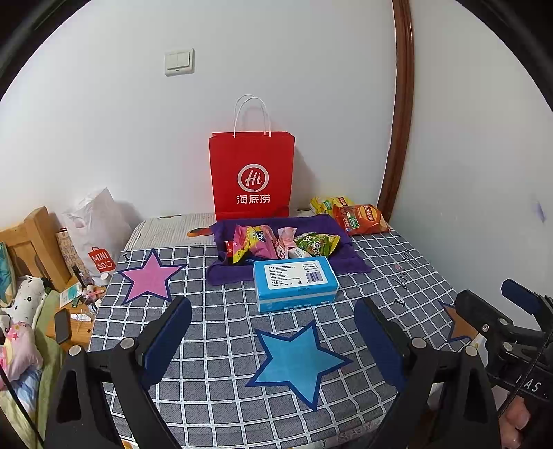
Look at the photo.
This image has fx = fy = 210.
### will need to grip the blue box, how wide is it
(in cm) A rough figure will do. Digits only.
10

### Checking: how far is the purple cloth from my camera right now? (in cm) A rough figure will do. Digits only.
47

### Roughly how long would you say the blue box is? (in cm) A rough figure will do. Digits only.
15

